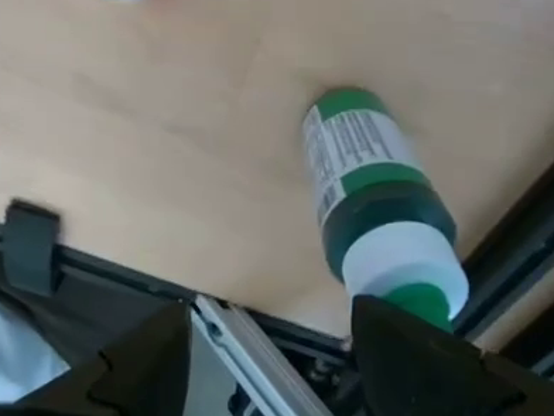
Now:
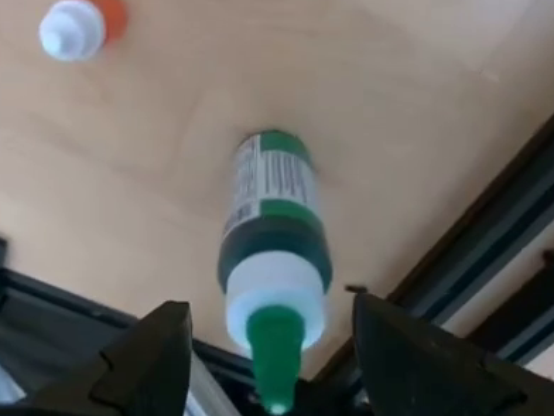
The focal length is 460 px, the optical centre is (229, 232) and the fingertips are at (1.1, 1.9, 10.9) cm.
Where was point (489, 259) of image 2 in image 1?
out of view
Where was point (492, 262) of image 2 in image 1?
out of view
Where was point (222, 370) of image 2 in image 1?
[290, 344]
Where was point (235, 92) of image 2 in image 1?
[295, 38]
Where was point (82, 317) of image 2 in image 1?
[141, 293]
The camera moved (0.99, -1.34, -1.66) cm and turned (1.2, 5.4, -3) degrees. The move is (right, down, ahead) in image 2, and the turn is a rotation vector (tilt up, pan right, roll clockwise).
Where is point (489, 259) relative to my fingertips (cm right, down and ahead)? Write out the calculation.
Same point in image 1: out of view, so can't triangulate
Estimated depth ≈ 22.7 cm
Right of the camera ≈ 13.0 cm
Down from the camera ≈ 1.4 cm
From the fingertips = (right, down, depth) - fingertips = (13.0, 1.4, 22.7) - (1.1, 1.9, 10.9) = (11.9, -0.5, 11.8) cm
Between the fingers? no
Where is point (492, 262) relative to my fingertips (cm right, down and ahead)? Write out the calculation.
Same point in image 1: out of view, so can't triangulate
Estimated depth ≈ 22.5 cm
Right of the camera = (x - centre x) · depth / focal length = (492 - 229) · 22.5 / 460 = 12.9 cm
Down from the camera = (y - centre y) · depth / focal length = (262 - 232) · 22.5 / 460 = 1.5 cm
From the fingertips = (right, down, depth) - fingertips = (12.9, 1.5, 22.5) - (1.1, 1.9, 10.9) = (11.8, -0.4, 11.6) cm
Between the fingers? no
